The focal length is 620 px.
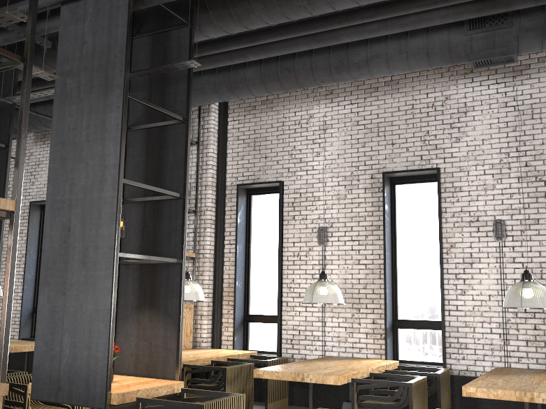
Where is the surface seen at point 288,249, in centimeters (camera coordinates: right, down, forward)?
(23, 69, 948)

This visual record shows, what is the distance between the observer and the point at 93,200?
205 inches

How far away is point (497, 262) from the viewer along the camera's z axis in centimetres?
809

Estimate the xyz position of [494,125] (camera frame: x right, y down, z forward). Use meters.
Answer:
(2.95, -1.06, 8.34)

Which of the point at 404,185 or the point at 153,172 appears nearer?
the point at 153,172

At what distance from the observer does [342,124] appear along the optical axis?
9.37m

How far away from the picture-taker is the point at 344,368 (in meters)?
7.07

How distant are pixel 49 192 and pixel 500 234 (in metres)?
5.53

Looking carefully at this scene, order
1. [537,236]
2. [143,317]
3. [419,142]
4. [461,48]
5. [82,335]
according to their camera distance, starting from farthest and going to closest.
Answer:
[419,142] → [537,236] → [461,48] → [143,317] → [82,335]

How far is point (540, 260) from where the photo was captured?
786 centimetres

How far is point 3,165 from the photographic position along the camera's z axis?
288 inches

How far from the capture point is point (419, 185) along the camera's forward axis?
9.01 meters

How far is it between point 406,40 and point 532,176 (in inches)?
97.4

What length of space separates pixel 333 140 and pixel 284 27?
263 centimetres

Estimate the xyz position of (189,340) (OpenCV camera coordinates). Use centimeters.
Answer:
(-128, 207, 943)

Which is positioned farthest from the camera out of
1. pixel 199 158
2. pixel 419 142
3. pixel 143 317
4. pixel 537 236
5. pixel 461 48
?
pixel 199 158

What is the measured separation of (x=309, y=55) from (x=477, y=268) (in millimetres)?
3528

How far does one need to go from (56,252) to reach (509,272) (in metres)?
5.59

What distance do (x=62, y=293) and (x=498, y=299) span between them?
545cm

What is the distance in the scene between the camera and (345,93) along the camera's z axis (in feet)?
30.9

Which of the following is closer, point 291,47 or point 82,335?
point 82,335

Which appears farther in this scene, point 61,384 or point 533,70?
point 533,70

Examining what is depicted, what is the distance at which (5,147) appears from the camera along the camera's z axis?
7.25 meters
